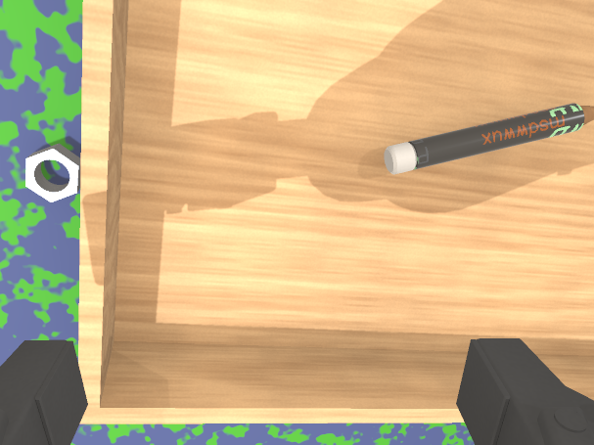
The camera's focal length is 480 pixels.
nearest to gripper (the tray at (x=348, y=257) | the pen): The tray
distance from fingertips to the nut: 10.6cm
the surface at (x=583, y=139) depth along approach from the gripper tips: 10.9cm
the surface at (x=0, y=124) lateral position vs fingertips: 8.8cm left
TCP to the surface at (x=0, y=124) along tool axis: 7.6cm
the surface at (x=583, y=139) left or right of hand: Right
